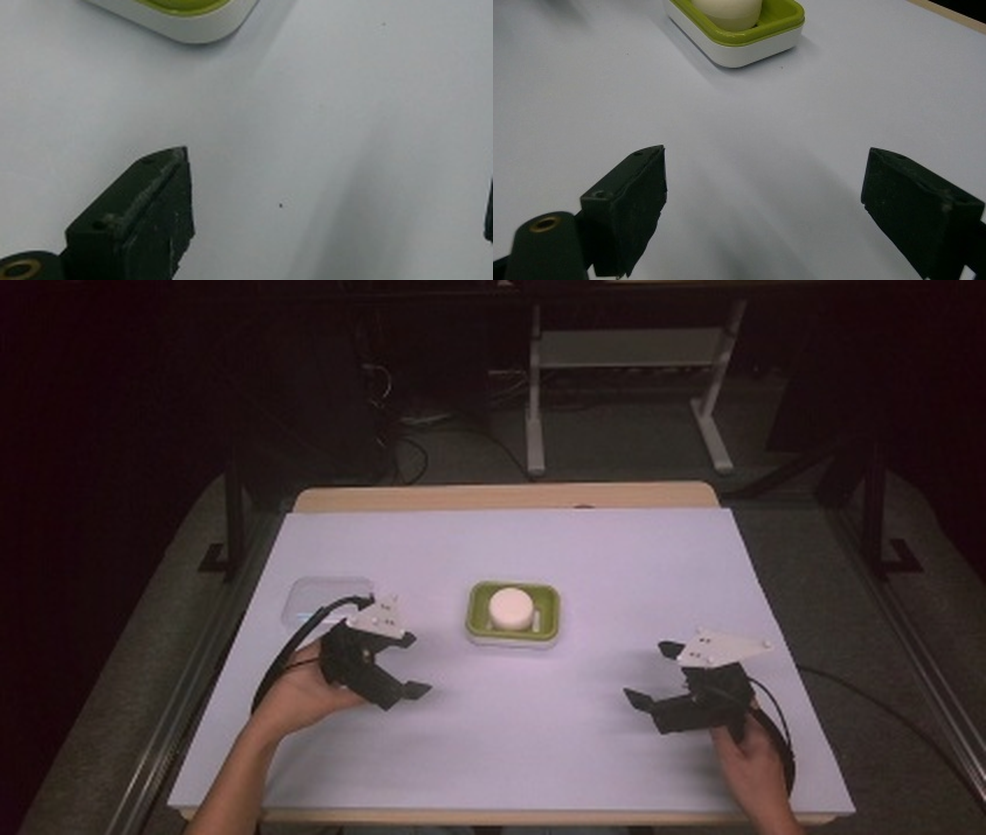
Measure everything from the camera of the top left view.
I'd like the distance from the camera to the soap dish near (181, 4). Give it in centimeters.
16.9
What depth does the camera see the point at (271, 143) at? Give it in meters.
0.180
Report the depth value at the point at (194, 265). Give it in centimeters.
16.5
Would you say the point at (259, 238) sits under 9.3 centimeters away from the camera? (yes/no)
No.
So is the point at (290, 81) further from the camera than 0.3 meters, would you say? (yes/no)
No.
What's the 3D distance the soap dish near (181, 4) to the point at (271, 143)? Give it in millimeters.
65
